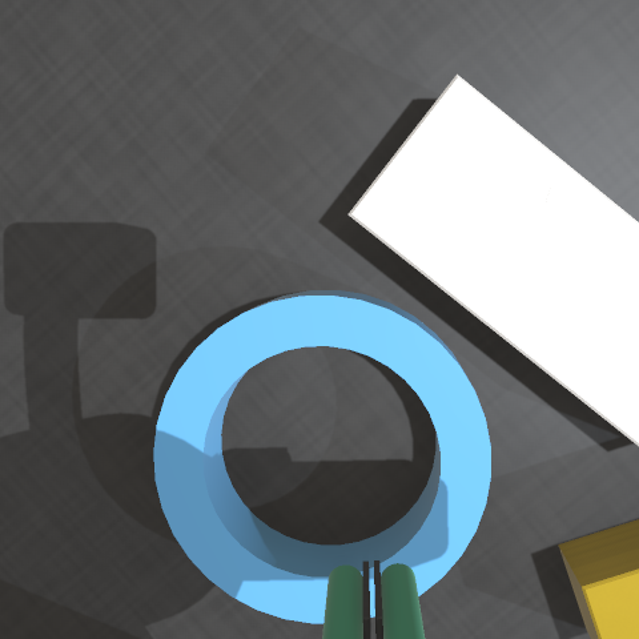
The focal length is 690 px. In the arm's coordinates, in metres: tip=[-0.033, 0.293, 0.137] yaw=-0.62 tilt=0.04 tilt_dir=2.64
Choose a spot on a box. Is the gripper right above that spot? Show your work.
Box: at (566, 276)
Spot straight below the gripper: (380, 451)
Gap right in the image: about 0.055 m
Gap up in the image: about 0.062 m
Image right, in the arm's axes = (cos(yaw), sin(yaw)) = (cos(-0.62), sin(-0.62)) = (0.814, -0.581)
Image up, in the arm's axes = (-sin(yaw), cos(yaw)) = (0.581, 0.814)
Move = gap right * image right + gap up * image up = 0.055 * (0.814, -0.581) + 0.062 * (0.581, 0.814) = (0.081, 0.019) m
Goal = tip + move = (-0.033, 0.293) + (0.081, 0.019) = (0.048, 0.312) m
Distance to move = sqrt(0.081^2 + 0.019^2) = 0.083 m
Lined up (within 0.02 m)? 0.083 >= 0.02, so no
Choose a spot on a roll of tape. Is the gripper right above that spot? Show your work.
Roll of tape: at (265, 551)
Spot straight below the gripper: (380, 451)
Gap right in the image: about -0.038 m
Gap up in the image: about -0.029 m
Image right, in the arm's axes = (cos(yaw), sin(yaw)) = (cos(-0.62), sin(-0.62)) = (0.814, -0.581)
Image up, in the arm's axes = (-sin(yaw), cos(yaw)) = (0.581, 0.814)
Move = gap right * image right + gap up * image up = -0.038 * (0.814, -0.581) + (-0.029) * (0.581, 0.814) = (-0.048, -0.002) m
Goal = tip + move = (-0.033, 0.293) + (-0.048, -0.002) = (-0.081, 0.291) m
Distance to move = sqrt((-0.048)^2 + (-0.002)^2) = 0.048 m
Lined up (within 0.02 m)? 0.048 >= 0.02, so no
